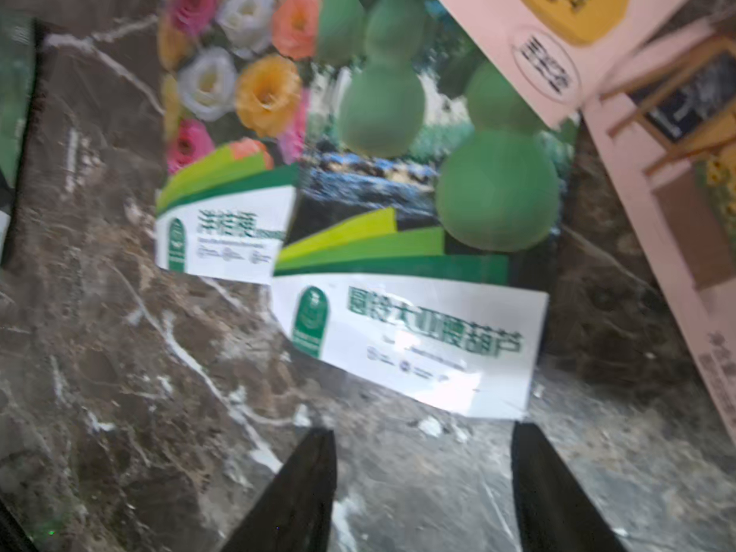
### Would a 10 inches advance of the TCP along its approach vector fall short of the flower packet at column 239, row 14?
No

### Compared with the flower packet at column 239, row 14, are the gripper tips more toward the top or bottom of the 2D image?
The gripper tips are nearer the bottom of the 2D image than the flower packet at column 239, row 14.

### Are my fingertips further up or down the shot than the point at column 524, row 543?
In the shot, the fingertips appear further up.

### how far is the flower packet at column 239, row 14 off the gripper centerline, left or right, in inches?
Maybe 3.6 inches to the left.

